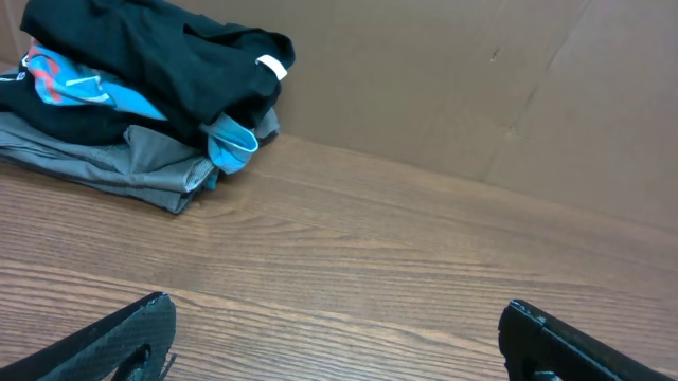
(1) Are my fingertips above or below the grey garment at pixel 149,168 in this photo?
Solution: In the photo, the fingertips are below the grey garment at pixel 149,168.
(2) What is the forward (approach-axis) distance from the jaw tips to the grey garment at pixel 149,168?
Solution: It's 245 mm.
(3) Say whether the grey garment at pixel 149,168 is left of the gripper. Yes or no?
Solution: yes
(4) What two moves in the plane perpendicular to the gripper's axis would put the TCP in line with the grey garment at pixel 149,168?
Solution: Move 189 mm left and 58 mm down.
